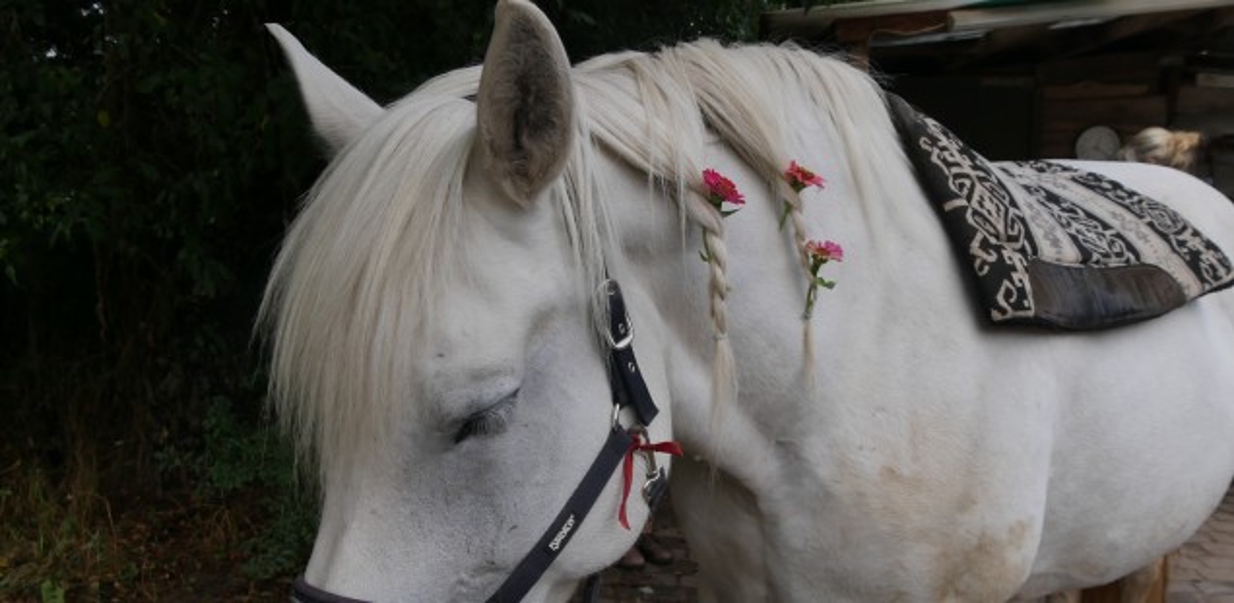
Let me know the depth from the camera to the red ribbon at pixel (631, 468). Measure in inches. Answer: 42.3
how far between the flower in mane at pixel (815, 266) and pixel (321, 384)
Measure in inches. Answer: 18.3
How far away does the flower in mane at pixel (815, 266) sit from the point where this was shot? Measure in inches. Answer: 44.4
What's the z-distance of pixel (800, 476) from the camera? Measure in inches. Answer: 47.0
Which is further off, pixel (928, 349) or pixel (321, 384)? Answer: pixel (928, 349)
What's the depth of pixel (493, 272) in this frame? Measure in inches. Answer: 38.8
